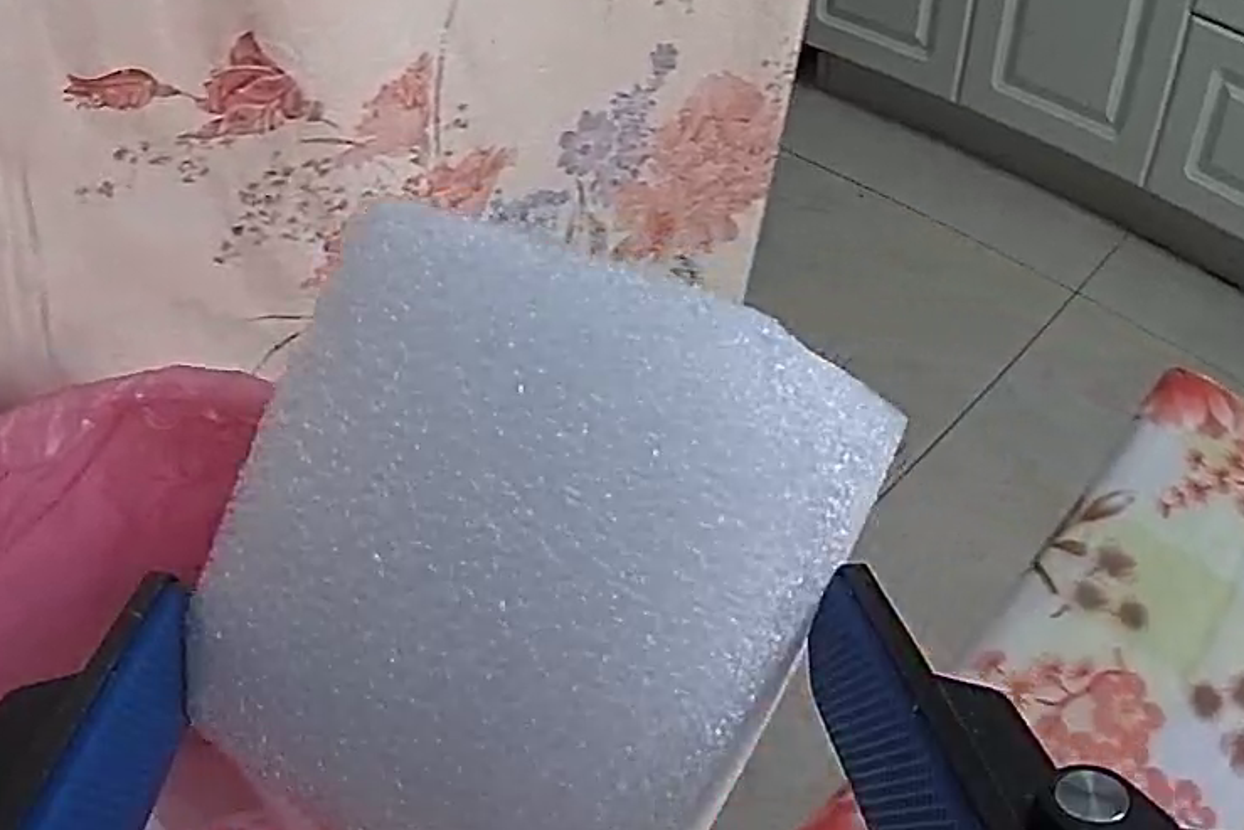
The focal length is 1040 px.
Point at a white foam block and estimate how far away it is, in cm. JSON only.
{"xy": [544, 512], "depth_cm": 10.4}
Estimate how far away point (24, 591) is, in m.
0.335
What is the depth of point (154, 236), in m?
0.396
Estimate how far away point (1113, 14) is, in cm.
141.0
